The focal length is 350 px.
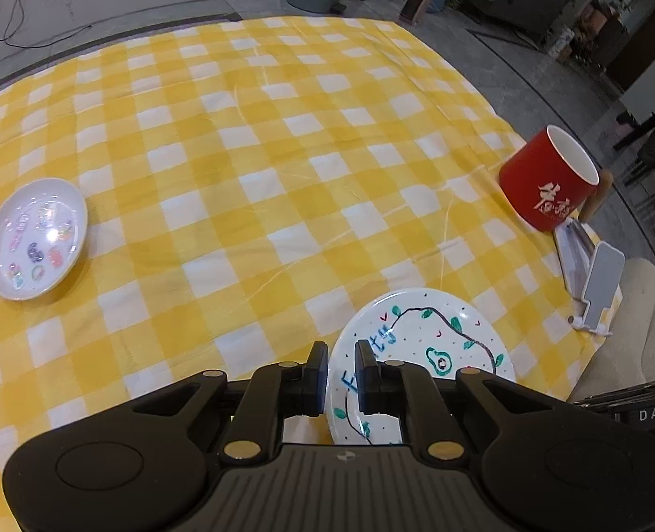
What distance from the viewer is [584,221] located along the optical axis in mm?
356

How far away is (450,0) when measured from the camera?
74.08 inches

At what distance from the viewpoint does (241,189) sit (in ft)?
0.850

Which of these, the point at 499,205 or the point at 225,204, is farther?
the point at 499,205

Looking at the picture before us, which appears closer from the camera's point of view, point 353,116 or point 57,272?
point 57,272

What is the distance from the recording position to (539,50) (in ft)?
7.677

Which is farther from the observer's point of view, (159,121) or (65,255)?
(159,121)

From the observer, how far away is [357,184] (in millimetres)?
294

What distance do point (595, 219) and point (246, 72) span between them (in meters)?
1.596

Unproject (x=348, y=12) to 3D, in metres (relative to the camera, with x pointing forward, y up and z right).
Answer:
(1.372, 1.245, 0.087)

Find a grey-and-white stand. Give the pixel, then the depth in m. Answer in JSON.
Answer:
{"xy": [599, 282], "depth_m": 0.289}

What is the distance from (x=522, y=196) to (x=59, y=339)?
428mm

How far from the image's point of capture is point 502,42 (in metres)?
1.953

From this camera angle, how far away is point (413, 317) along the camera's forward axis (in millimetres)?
230

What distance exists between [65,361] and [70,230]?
0.092m

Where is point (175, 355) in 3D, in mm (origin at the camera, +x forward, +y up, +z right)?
(193, -54, -93)

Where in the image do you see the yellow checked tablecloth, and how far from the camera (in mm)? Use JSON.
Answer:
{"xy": [274, 142], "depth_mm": 290}

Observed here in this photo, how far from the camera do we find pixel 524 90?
5.187 ft
